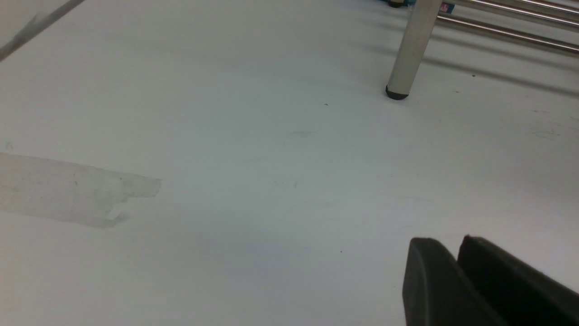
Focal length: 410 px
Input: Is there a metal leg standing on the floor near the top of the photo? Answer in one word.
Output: Yes
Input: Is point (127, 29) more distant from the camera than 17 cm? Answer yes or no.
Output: yes
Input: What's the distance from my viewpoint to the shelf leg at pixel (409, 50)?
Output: 35.1 cm
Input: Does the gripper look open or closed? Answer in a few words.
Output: Closed or nearly closed
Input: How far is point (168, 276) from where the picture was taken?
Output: 22.3 cm
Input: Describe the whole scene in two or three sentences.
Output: The photo looks down at a mostly bare, pale grey floor with a few scuffs and a greyish strip on the left. At the top right is part of a metal rack or stand, with horizontal bars and a leg ending in a black foot. Dark gripper fingers reach in from the bottom right corner.
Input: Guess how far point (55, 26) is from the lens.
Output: 38.8 cm
